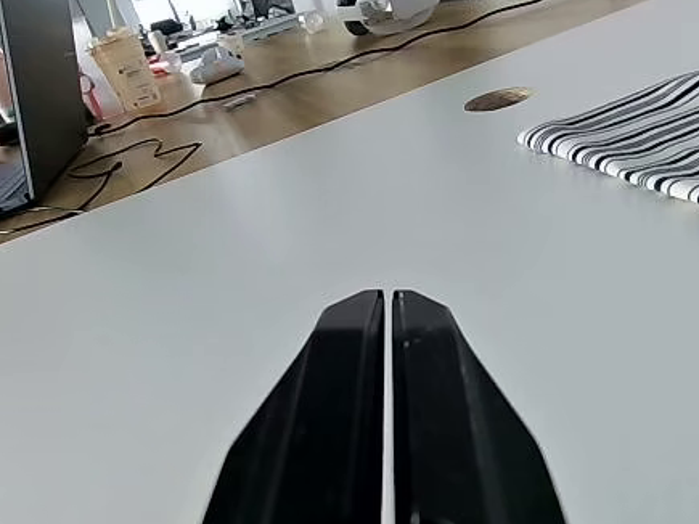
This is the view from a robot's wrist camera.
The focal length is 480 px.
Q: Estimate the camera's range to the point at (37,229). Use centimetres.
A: 42.8 centimetres
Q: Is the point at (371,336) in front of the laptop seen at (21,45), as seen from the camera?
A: yes
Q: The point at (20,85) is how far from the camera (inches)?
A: 18.5 inches
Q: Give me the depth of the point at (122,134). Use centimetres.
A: 72.8 centimetres
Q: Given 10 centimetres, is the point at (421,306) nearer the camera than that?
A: yes
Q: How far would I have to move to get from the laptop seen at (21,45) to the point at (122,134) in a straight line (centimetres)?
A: 25.2 centimetres
